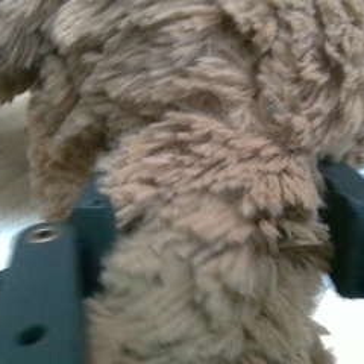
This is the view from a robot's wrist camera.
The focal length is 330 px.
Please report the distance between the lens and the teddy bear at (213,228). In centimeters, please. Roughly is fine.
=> roughly 7 centimeters
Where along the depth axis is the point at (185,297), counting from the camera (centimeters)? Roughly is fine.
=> roughly 7 centimeters
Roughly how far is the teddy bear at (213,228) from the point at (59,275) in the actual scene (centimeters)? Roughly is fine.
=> roughly 3 centimeters
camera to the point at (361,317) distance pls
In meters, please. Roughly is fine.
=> roughly 0.16 meters
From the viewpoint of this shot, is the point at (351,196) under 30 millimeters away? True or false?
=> false
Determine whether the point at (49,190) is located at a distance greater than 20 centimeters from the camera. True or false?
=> false
